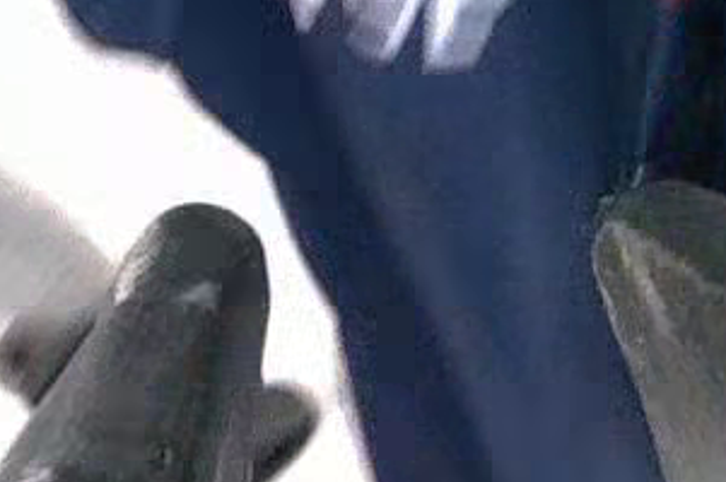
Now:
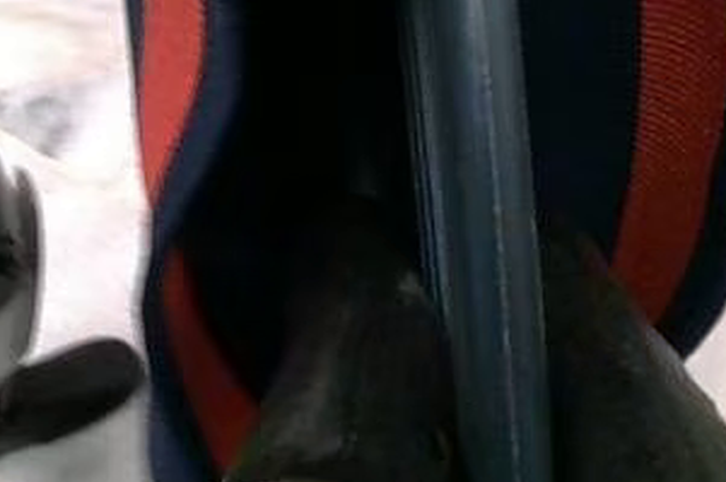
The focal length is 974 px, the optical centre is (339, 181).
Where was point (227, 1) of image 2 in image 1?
moved
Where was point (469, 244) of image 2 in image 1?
moved
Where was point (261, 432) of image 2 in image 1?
on the gripper
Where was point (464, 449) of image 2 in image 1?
on the gripper
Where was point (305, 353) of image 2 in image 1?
on the gripper
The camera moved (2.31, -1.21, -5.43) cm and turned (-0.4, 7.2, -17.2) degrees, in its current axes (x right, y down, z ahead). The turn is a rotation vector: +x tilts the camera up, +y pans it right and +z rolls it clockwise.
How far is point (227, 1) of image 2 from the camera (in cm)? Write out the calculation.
In image 1: it moved, so can't triangulate
Depth by eye ≈ 7.9 cm
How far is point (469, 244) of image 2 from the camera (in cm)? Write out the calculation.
In image 1: it moved, so can't triangulate
Depth by eye ≈ 6.6 cm
